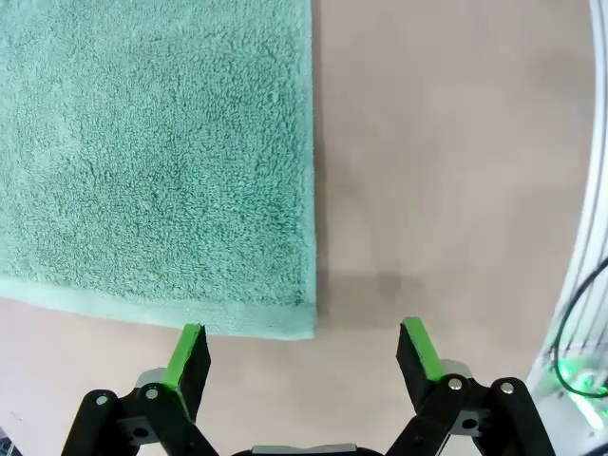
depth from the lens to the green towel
14.4 cm
